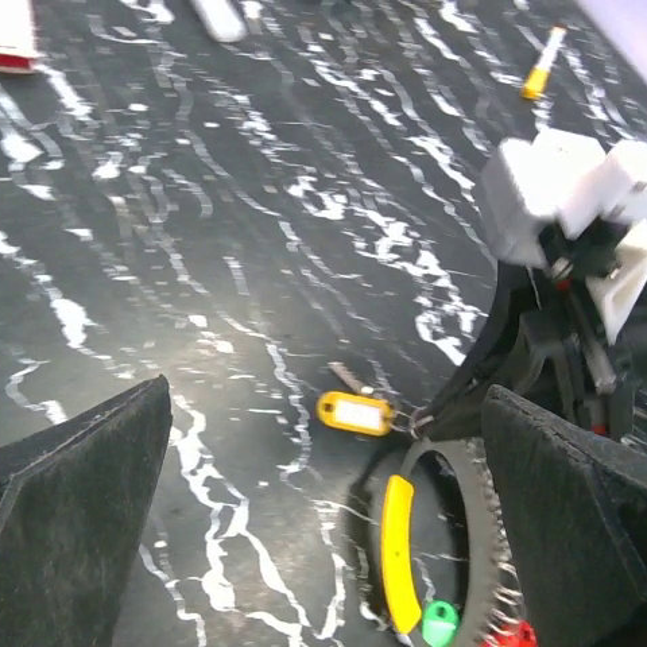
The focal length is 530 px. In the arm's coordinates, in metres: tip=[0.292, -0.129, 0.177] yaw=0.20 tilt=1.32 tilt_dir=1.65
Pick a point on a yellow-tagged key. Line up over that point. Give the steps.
Yellow-tagged key: at (345, 411)
Where the gripper would land: (196, 473)
Gap right in the picture ≈ 0.085 m
Gap up in the picture ≈ 0.042 m
Picture right, in the arm's axes = (cos(yaw), sin(yaw)) = (cos(0.20), sin(0.20)) = (0.980, 0.199)
Picture up, in the arm's axes = (-sin(yaw), cos(yaw)) = (-0.199, 0.980)
Move = gap right * picture right + gap up * picture up = 0.085 * (0.980, 0.199) + 0.042 * (-0.199, 0.980) = (0.075, 0.058) m
Goal = tip + move = (0.292, -0.129) + (0.075, 0.058) = (0.367, -0.071) m
Distance to move = sqrt(0.075^2 + 0.058^2) = 0.095 m
Already lined up (within 0.02 m)? 0.095 >= 0.02, so no
